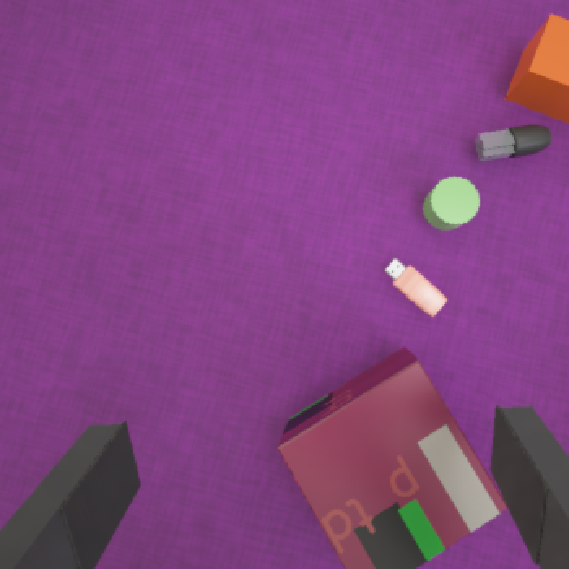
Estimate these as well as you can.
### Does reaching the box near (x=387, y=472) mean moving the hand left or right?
right

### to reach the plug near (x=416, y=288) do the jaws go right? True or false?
true

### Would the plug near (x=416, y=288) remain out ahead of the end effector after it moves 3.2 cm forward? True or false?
true

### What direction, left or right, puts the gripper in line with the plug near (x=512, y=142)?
right

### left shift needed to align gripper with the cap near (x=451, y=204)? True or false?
false

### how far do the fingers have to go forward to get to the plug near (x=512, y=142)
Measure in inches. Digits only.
3.6

